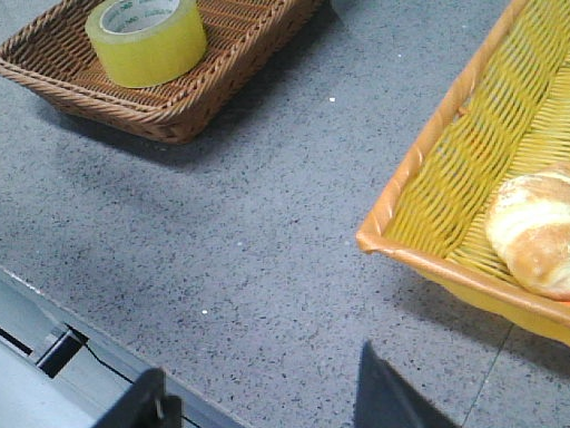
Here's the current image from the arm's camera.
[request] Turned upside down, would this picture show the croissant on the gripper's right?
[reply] No.
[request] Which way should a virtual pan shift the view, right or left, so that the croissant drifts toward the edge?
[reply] Left.
